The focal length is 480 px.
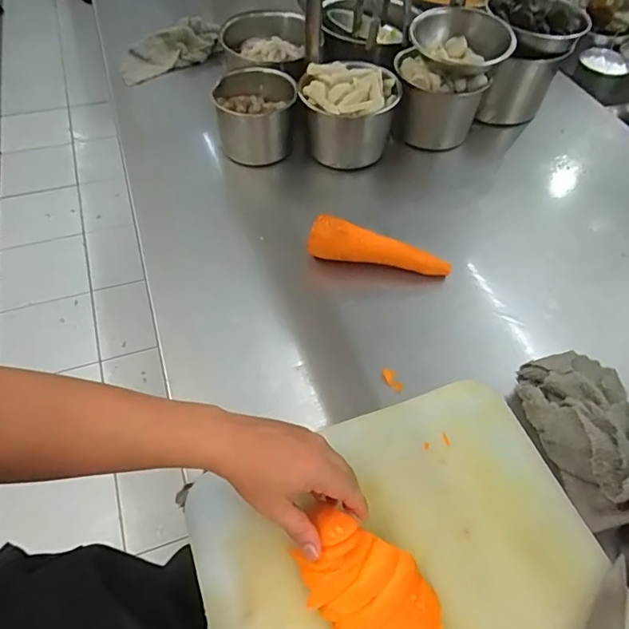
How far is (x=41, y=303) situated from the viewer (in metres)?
1.598

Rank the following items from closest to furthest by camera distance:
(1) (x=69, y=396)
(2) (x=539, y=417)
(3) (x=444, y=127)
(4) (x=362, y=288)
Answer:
(1) (x=69, y=396)
(2) (x=539, y=417)
(4) (x=362, y=288)
(3) (x=444, y=127)

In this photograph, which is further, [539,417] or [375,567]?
[539,417]

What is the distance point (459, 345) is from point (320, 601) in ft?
1.059

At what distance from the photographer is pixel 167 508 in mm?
1251

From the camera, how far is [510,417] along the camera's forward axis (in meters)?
0.495

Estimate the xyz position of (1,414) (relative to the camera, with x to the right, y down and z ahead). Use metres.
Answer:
(-0.214, 0.068, 0.329)

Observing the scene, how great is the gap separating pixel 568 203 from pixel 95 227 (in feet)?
5.250

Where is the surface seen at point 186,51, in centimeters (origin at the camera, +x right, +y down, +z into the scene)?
(-25.1, -51.5, 94.4)

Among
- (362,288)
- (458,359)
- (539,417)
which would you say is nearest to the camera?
(539,417)

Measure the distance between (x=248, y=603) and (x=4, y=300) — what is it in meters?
1.559

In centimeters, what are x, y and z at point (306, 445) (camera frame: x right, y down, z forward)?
(-0.7, 10.5, 38.7)

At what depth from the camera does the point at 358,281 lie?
2.116 feet

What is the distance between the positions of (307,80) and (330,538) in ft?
2.113

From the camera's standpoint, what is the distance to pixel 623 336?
2.024 feet

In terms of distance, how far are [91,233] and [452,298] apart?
1.517 metres

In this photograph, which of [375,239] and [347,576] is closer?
[347,576]

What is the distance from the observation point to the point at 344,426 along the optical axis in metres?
0.499

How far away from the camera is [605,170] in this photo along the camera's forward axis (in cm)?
79.5

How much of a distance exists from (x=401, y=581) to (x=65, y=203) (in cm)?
189.6

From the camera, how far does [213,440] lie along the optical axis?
0.373m

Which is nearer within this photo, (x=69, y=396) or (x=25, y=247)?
(x=69, y=396)

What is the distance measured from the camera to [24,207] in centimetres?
183.9
